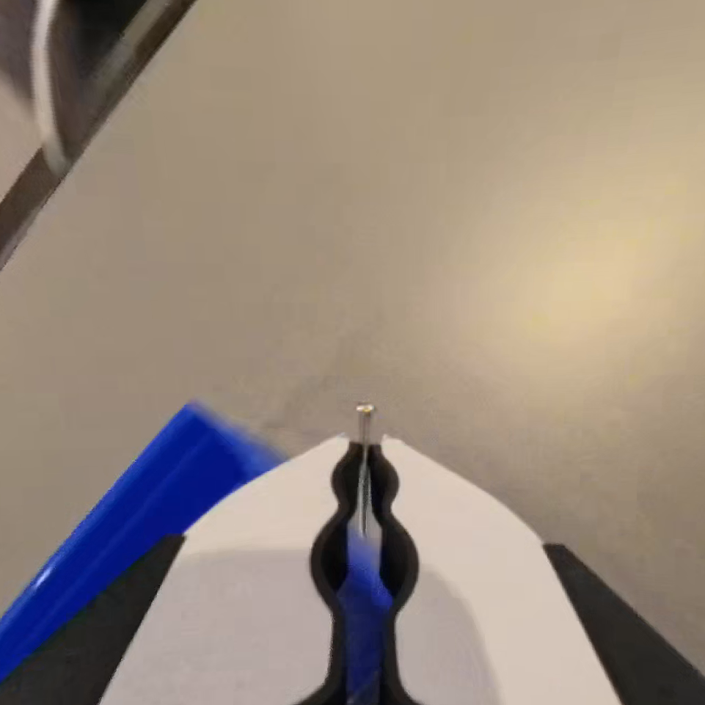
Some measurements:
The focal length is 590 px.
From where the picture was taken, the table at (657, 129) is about 333 mm away.
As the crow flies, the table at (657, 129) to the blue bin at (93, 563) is 355 mm.
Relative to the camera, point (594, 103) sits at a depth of 342 mm.
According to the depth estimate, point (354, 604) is 312 mm from the camera.
